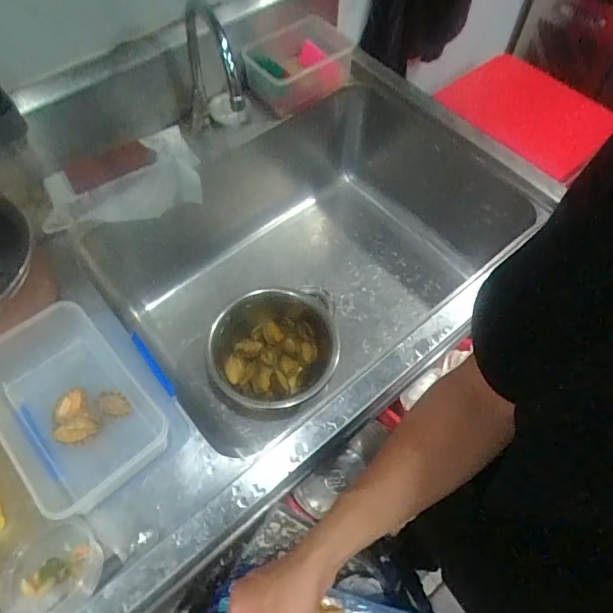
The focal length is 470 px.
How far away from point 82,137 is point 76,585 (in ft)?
2.841

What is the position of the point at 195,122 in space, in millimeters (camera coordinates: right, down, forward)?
(-210, -348, 888)

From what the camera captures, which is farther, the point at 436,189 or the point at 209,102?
the point at 436,189

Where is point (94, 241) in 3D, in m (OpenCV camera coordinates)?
(-0.385, -0.117, 0.851)

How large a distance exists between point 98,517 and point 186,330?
0.487 m

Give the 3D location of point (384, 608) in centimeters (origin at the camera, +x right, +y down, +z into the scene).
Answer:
(13.0, 50.4, 78.4)

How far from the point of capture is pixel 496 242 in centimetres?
99.7

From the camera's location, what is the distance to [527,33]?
5.873ft

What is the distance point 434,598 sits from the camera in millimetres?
1180

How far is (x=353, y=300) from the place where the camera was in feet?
3.502

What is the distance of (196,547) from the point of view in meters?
0.561

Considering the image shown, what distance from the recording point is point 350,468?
1.317 metres

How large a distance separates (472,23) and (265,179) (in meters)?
0.848

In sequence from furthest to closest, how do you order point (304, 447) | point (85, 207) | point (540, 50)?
point (540, 50) > point (85, 207) > point (304, 447)

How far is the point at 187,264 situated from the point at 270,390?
0.343m

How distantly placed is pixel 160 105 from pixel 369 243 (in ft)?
1.811

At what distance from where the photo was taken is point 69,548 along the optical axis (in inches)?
22.31

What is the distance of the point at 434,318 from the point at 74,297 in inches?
22.57

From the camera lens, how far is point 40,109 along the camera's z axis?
981mm

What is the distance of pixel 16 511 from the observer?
0.598 metres

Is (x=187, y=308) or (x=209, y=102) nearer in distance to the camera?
(x=209, y=102)

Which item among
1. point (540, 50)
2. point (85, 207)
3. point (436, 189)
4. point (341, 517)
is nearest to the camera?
point (341, 517)

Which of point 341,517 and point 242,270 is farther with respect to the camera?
point 242,270
